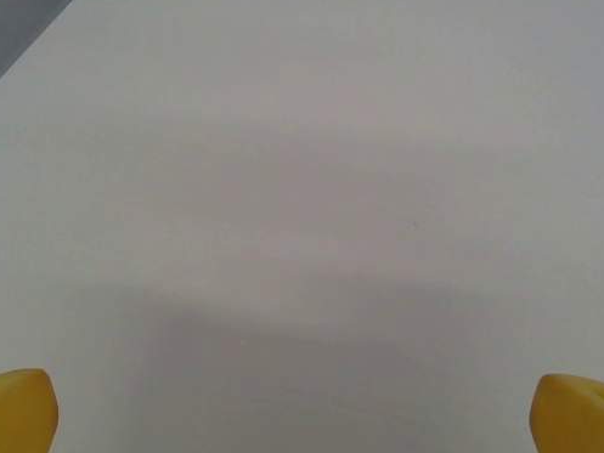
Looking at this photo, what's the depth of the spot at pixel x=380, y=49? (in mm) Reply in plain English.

The spot at pixel x=380, y=49 sits 281mm from the camera.

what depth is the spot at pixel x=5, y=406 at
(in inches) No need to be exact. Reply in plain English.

The camera is separated from the spot at pixel x=5, y=406 by 3in.

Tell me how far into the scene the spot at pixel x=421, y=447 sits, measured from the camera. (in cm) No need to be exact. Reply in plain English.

Looking through the camera, the spot at pixel x=421, y=447 is about 15cm away.

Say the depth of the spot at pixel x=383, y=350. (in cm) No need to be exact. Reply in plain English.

From the viewpoint of this photo, the spot at pixel x=383, y=350 is 17cm away.

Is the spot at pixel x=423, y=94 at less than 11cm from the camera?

Nope.

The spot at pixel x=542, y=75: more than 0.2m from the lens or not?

Yep.

